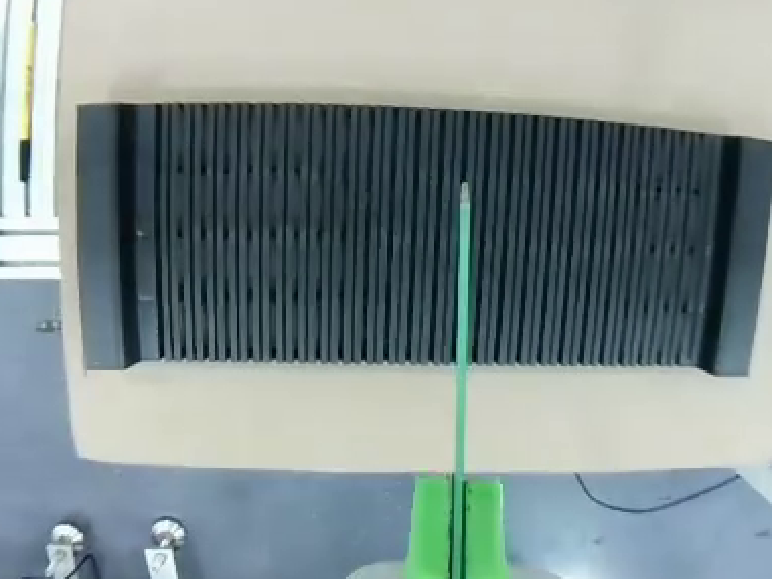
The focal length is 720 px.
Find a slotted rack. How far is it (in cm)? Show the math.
Pixel: (264, 235)
Edges: (425, 365), (426, 110)
Span in the image = √((426 − 425)² + (365 − 110)²) = 255 px
Actual span ≈ 17.7 cm
Distance = focal length × actual span ÷ span in the image = 720 × 17.7 ÷ 255 = 50.0 cm
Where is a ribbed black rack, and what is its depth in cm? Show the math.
Pixel: (304, 235)
Edges: (425, 364), (427, 109)
Span in the image = √((427 − 425)² + (364 − 109)²) = 255 px
Actual span ≈ 17.6 cm
Distance = focal length × actual span ÷ span in the image = 720 × 17.6 ÷ 255 = 49.7 cm
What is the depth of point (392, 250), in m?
0.488
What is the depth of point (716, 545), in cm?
172.4
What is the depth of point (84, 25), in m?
0.437
